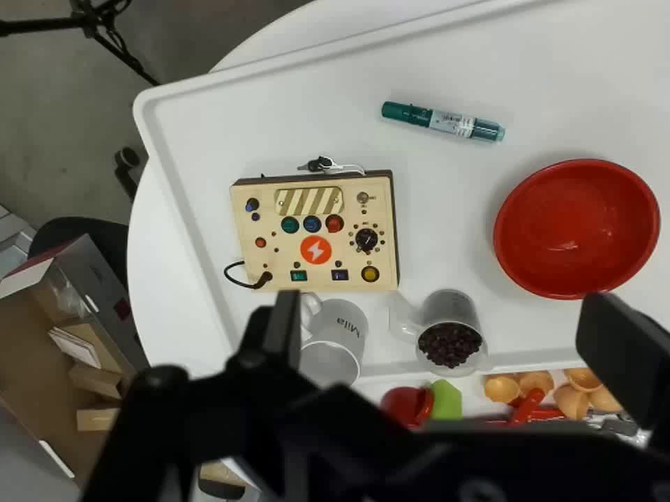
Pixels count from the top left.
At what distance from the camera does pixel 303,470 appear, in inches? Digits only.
3.8
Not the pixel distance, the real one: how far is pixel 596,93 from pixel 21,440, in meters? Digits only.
1.243
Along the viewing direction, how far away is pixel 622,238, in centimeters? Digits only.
57.1
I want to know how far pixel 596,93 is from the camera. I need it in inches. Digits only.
20.8
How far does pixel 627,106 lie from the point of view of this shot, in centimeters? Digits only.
53.0
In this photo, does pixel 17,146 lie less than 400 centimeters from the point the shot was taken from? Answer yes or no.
yes
